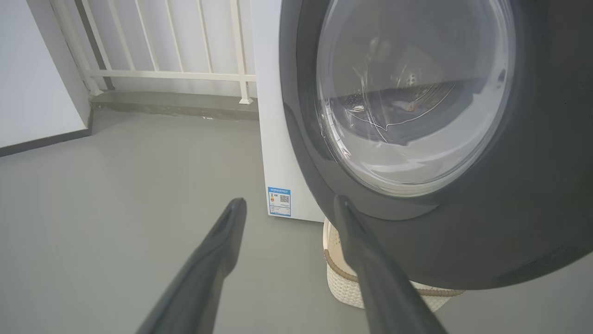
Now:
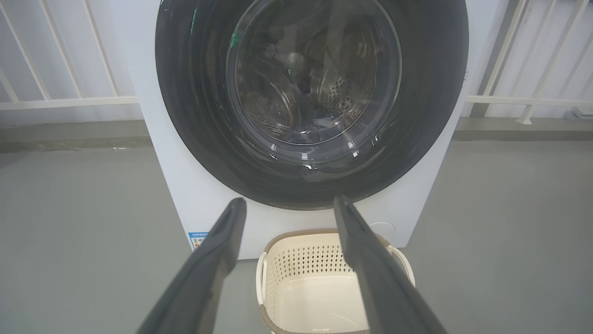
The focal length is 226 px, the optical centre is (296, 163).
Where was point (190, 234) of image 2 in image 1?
[269, 189]
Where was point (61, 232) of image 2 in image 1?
[164, 176]
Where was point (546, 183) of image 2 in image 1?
out of view
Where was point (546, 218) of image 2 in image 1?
out of view
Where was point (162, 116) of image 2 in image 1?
[268, 87]
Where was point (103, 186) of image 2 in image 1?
[194, 146]
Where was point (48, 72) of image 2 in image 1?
[160, 48]
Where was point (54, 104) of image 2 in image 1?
[161, 76]
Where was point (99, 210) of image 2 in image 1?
[191, 164]
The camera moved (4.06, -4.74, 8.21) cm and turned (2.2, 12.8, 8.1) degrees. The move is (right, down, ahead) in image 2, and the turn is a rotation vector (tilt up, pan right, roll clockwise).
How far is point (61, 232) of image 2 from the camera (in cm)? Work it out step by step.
Same point in image 1: (164, 176)
Lens distortion: too large to triangulate
Depth by eye ≈ 68.1 cm
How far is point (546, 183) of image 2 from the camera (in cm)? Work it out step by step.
Same point in image 1: out of view, so can't triangulate
Depth by eye ≈ 91.5 cm
